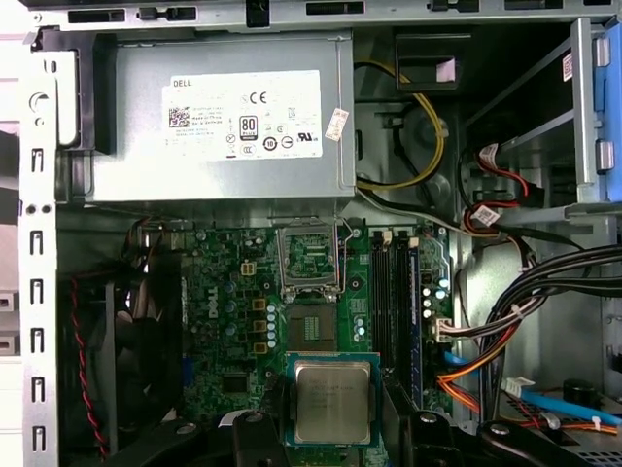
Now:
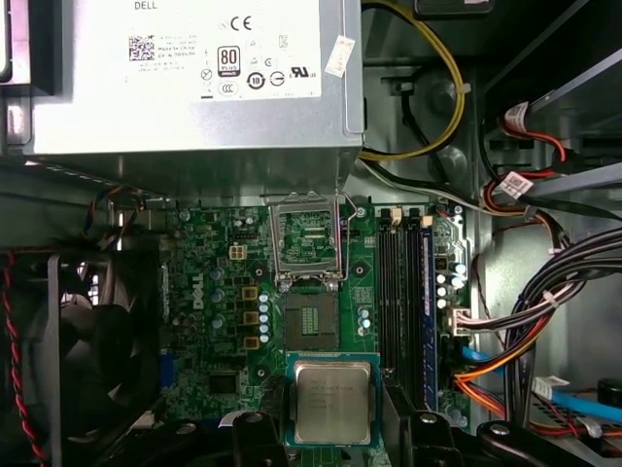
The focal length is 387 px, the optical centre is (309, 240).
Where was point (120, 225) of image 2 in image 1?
[147, 245]
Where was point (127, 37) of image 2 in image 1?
[168, 108]
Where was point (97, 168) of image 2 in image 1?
[137, 206]
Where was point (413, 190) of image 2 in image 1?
[402, 213]
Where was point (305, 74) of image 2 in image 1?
[309, 138]
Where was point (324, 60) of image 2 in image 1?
[324, 128]
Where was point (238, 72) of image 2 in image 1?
[256, 137]
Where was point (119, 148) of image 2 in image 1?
[160, 197]
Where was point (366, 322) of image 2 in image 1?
[361, 329]
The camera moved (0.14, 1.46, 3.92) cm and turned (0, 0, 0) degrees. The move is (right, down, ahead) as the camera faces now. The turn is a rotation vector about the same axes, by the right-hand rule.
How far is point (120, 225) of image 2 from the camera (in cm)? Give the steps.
Match in image 1: (147, 245)
Lens distortion: small
Without the rotation = (147, 245) rotated by (0, 0, 0) degrees = (147, 245)
Disparity in x = 147 − 120 = 27 px
Pixels from centre = 147 − 309 = -162 px
Depth = (focal length × move right − pixels from centre × move ahead) ÷ disparity = (387 × 0.14 − (-162) × 3.92) ÷ 27 = (54.18 − (-635.04)) ÷ 27 = 689.22 ÷ 27 = 25.5 cm
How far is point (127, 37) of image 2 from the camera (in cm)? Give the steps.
Match in image 1: (168, 108)
Lens distortion: small
Without the rotation = (168, 108) rotated by (0, 0, 0) degrees = (168, 108)
Disparity in y = 108 − 37 = 71 px
Pixels from centre = 108 − 240 = -132 px
Depth = (focal length × move down − pixels from centre × move ahead) ÷ disparity = (387 × 1.46 − (-132) × 3.92) ÷ 71 = (565.02 − (-517.44)) ÷ 71 = 1082.46 ÷ 71 = 15.2 cm
